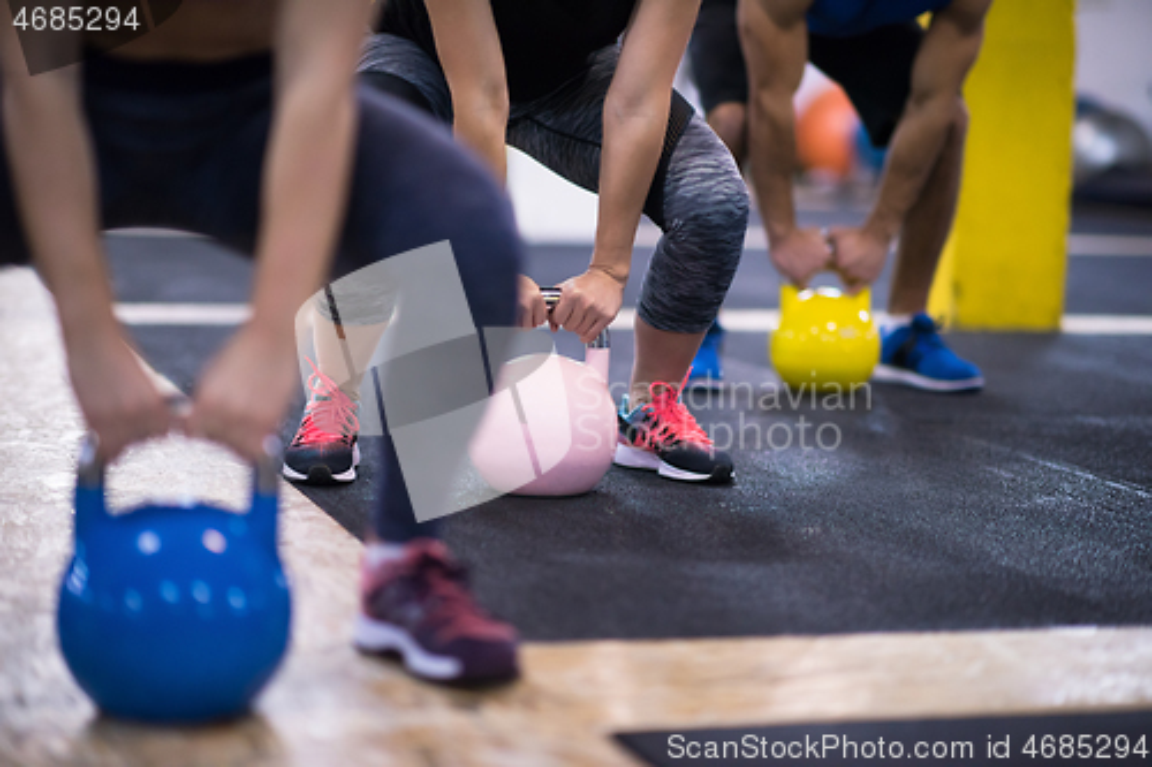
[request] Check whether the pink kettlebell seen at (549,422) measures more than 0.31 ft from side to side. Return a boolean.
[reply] true
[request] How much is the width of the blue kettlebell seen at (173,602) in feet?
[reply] 0.7 ft
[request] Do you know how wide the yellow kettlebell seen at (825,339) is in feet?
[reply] 0.6 ft
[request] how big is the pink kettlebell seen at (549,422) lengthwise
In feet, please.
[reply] 0.8 ft
